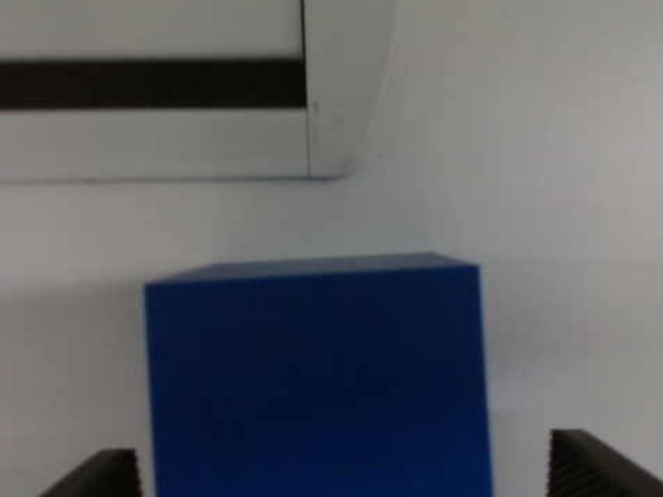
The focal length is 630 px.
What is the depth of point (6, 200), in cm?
14.7
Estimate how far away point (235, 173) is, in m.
0.15
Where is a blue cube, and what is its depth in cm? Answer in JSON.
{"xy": [316, 353], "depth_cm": 11.5}
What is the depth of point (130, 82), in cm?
14.7
